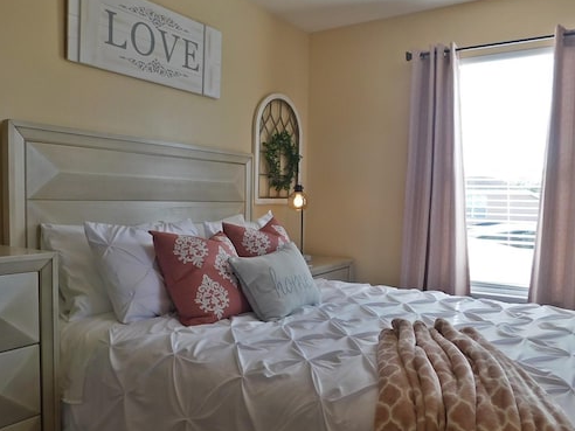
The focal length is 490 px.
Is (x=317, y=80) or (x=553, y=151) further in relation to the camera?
(x=317, y=80)

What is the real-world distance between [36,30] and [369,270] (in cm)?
264

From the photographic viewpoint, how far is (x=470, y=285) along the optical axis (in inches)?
131

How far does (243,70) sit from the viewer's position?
3325mm

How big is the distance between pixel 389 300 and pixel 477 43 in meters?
1.96

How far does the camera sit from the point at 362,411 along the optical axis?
1.21m

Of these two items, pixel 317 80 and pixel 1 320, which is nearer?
pixel 1 320

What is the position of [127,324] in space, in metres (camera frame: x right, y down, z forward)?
(-0.62, 0.42, 1.91)

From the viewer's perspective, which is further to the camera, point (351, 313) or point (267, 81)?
point (267, 81)

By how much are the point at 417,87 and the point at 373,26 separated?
65 cm

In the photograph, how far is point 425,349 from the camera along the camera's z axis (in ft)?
4.82

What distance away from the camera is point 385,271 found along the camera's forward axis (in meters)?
3.70

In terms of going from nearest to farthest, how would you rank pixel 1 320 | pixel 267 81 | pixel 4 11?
pixel 1 320, pixel 4 11, pixel 267 81

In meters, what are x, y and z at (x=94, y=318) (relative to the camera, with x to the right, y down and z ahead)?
(-0.78, 0.42, 2.00)

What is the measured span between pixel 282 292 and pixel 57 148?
46.5 inches

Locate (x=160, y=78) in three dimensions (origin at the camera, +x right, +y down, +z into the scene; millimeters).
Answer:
(-689, -743, 2715)

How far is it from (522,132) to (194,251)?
2.32m

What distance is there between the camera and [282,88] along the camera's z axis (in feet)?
12.2

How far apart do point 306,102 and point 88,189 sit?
2161mm

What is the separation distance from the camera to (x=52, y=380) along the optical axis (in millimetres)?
1713

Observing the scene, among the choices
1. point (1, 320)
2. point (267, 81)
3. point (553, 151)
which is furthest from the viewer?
point (267, 81)

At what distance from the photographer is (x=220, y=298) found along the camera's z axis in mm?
2020

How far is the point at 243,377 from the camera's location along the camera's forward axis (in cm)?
142
